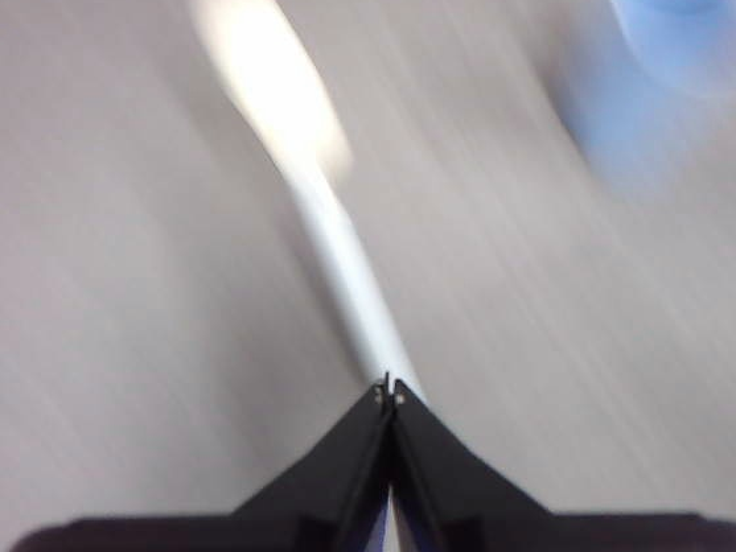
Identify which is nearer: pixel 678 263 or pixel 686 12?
pixel 686 12

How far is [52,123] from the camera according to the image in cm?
43.4

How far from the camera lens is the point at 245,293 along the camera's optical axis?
37.2 cm

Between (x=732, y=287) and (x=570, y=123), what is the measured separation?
0.159m

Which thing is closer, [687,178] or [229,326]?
[229,326]

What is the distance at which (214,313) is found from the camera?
36.5 centimetres

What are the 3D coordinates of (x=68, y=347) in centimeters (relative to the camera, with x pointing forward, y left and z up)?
(35.4, 17.2, -4.2)

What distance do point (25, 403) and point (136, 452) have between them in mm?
70

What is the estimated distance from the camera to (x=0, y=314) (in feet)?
1.194

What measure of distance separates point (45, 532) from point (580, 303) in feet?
1.159

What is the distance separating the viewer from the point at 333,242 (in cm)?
36.4

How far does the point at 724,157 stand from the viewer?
42.5 centimetres

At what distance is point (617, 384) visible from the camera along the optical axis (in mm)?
345

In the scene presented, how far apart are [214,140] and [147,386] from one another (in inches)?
7.14

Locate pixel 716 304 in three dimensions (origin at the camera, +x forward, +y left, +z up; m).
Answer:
(0.371, -0.219, -0.018)

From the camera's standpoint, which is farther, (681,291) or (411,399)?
(681,291)

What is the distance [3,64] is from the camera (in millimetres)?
456

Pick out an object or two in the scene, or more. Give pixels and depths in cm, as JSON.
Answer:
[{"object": "cup brush", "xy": [301, 159], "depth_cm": 39.6}]
